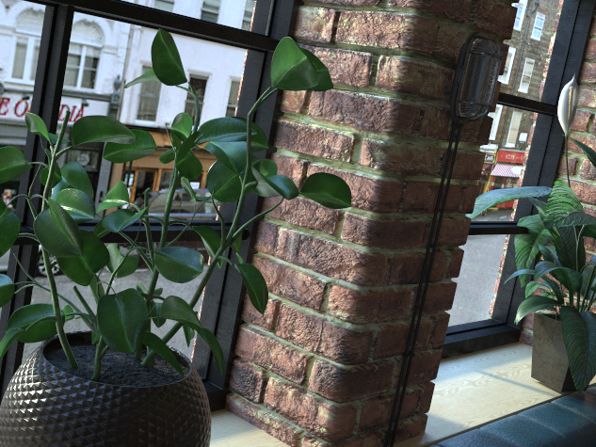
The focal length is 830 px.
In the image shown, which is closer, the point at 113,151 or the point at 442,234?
the point at 113,151

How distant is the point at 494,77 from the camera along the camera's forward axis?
140 centimetres

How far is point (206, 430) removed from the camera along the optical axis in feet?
3.56

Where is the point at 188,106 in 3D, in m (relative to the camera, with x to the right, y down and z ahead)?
(-0.18, -0.19, 1.37)

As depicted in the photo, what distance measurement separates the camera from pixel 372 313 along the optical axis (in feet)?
4.59

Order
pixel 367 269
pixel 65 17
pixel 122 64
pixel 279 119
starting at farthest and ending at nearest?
pixel 279 119
pixel 367 269
pixel 122 64
pixel 65 17

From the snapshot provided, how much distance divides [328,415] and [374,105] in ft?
1.70

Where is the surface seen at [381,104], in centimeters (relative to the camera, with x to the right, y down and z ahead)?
(13, -19, 133)

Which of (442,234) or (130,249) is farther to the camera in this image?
(442,234)

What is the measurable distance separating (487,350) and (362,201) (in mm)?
1123

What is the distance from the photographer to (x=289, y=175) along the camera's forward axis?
57.3 inches

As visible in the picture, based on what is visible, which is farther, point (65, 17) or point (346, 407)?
point (346, 407)

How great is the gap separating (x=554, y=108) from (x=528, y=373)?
2.36ft

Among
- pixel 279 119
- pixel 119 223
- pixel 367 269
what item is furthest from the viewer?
pixel 279 119

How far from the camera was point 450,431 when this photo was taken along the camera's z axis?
1.68 meters

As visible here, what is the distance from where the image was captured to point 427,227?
57.8 inches

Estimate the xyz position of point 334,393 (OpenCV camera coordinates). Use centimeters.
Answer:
(6, 28, 140)

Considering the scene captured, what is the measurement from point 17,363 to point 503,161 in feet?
4.80

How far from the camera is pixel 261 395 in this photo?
1.50 meters

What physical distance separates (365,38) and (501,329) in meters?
1.31

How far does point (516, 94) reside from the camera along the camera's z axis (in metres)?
2.21

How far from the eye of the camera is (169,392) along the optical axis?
1030 mm

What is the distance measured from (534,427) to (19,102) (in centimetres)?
125
